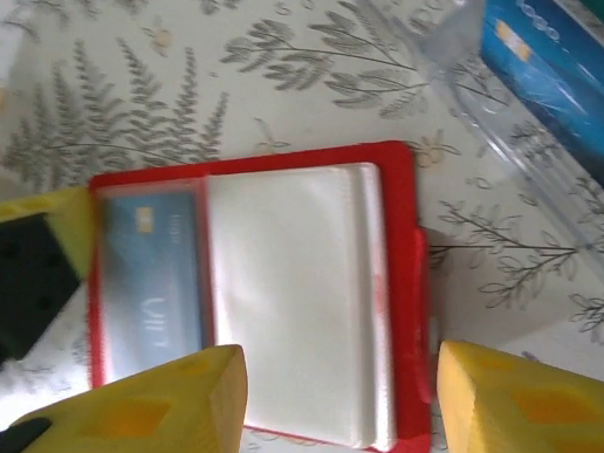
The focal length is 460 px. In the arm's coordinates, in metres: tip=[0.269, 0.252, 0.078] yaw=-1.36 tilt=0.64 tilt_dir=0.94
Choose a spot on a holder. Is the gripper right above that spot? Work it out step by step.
Holder: pixel (404, 262)
Going straight down, the gripper lands at: (424, 303)
Gap right in the image ≈ -0.007 m
Gap up in the image ≈ 0.013 m
Image right, in the arm's axes = (cos(yaw), sin(yaw)) = (cos(-1.36), sin(-1.36)) = (0.209, -0.978)
Image up, in the arm's axes = (-sin(yaw), cos(yaw)) = (0.978, 0.209)
Move = gap right · image right + gap up · image up = -0.007 · (0.209, -0.978) + 0.013 · (0.978, 0.209) = (0.011, 0.010) m
Target = tip + move = (0.269, 0.252) + (0.011, 0.010) = (0.280, 0.262) m
Distance to move = √(0.011² + 0.010²) = 0.015 m
Lined up (within 0.02 m)? 0.015 < 0.02, so yes
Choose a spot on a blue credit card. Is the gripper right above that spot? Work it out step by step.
Blue credit card: pixel (152, 283)
Going straight down, the gripper lands at: (424, 303)
Gap right in the image ≈ -0.118 m
Gap up in the image ≈ 0.000 m
Image right, in the arm's axes = (cos(yaw), sin(yaw)) = (cos(-1.36), sin(-1.36)) = (0.209, -0.978)
Image up, in the arm's axes = (-sin(yaw), cos(yaw)) = (0.978, 0.209)
Move = gap right · image right + gap up · image up = -0.118 · (0.209, -0.978) + 0.000 · (0.978, 0.209) = (-0.025, 0.115) m
Target = tip + move = (0.269, 0.252) + (-0.025, 0.115) = (0.244, 0.367) m
Distance to move = √((-0.025)² + 0.115²) = 0.118 m
Lined up (within 0.02 m)? 0.118 ≥ 0.02, so no
